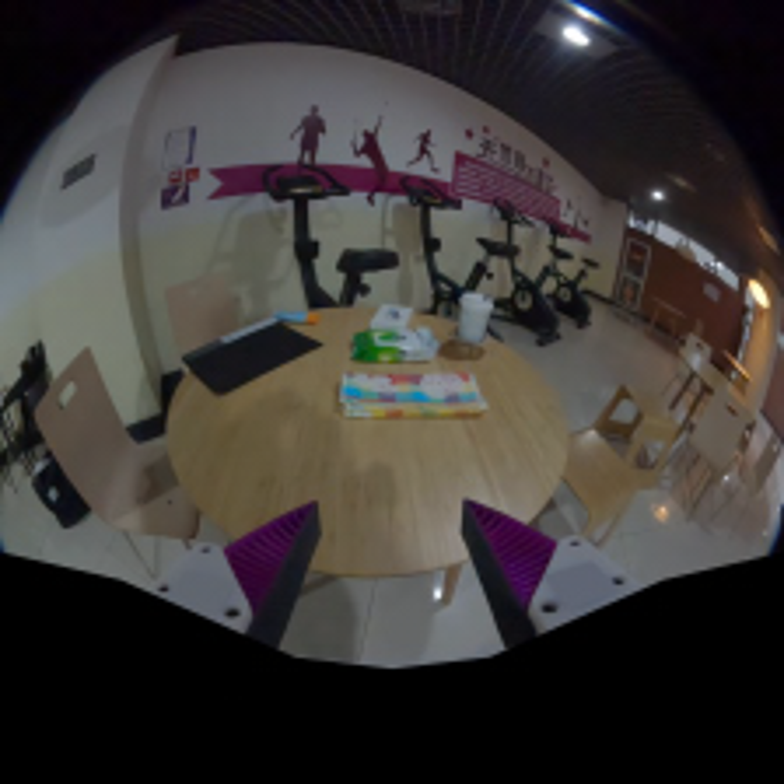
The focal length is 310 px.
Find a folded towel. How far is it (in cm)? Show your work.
Pixel: (411, 393)
Endpoints: (341, 398), (480, 393)
Apparent size = sqrt((480 - 341)**2 + (398 - 393)**2) = 139 px
True size ~ 28.5 cm
Depth = focal length * true size / apparent size = 310 * 28.5 / 139 = 63.6 cm
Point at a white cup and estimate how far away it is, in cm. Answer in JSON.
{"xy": [474, 320], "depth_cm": 76.4}
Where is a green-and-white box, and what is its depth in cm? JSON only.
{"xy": [390, 341], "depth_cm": 74.5}
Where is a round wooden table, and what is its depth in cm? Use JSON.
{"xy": [351, 456], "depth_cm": 47.5}
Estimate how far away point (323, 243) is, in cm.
212.7
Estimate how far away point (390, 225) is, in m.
2.391
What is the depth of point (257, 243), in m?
1.810
